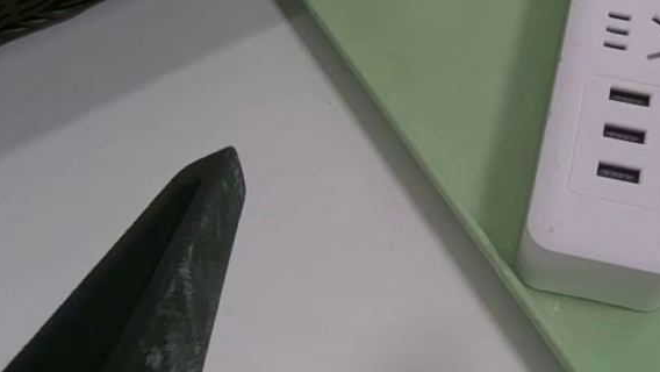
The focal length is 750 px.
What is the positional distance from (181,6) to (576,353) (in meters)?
0.202

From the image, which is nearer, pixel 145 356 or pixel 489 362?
pixel 145 356

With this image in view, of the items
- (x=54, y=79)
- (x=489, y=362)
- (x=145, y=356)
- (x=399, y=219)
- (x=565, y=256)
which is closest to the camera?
(x=145, y=356)

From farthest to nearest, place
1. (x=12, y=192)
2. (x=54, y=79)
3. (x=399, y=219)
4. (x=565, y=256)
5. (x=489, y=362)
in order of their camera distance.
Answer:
(x=54, y=79), (x=12, y=192), (x=399, y=219), (x=489, y=362), (x=565, y=256)

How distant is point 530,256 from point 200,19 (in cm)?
16.6

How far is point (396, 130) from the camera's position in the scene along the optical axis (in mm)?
259

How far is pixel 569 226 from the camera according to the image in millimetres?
203

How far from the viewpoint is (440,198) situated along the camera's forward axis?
252 mm

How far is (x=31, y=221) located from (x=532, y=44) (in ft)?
0.610

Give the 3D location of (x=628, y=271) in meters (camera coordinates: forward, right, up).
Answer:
(0.198, 0.083, -0.024)

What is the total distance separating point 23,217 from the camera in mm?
272

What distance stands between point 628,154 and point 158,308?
0.163m

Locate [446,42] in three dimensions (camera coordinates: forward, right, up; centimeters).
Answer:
(28.0, 4.5, 5.4)

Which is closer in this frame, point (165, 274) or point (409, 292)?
point (165, 274)

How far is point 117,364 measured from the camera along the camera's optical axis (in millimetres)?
81

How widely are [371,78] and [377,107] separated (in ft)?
0.040

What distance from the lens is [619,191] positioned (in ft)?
0.674

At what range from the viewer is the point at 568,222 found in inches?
8.00

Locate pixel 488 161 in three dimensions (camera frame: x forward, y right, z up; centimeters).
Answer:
(25.1, 5.5, 0.8)

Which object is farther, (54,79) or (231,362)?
(54,79)

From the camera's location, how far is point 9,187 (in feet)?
0.917

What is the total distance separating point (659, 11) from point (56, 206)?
21.3cm

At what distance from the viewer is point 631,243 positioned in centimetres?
19.8
